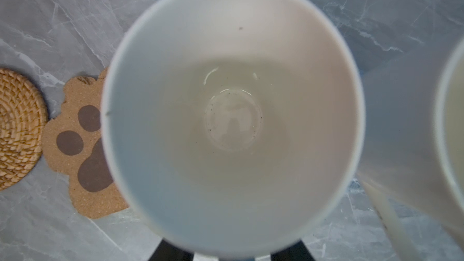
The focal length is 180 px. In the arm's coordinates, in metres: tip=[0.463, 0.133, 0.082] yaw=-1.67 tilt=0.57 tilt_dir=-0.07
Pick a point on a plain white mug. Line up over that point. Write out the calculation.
Plain white mug: at (425, 161)
Spot straight below the gripper: (233, 176)
Error right in the image ≈ 0.068 m
Error up in the image ≈ 0.029 m
Image right, in the arm's axes = (cos(yaw), sin(yaw)) = (cos(-1.67), sin(-1.67)) = (-0.099, -0.995)
Image up, in the arm's axes = (-sin(yaw), cos(yaw)) = (0.995, -0.099)
Move = error right × image right + error up × image up = 0.068 × (-0.099, -0.995) + 0.029 × (0.995, -0.099) = (0.022, -0.071) m
New position = tip + move = (0.463, 0.133) + (0.022, -0.071) = (0.485, 0.062) m
Distance to move = √(0.022² + (-0.071)²) = 0.074 m
Lined up already (within 0.02 m)? 0.074 ≥ 0.02, so no
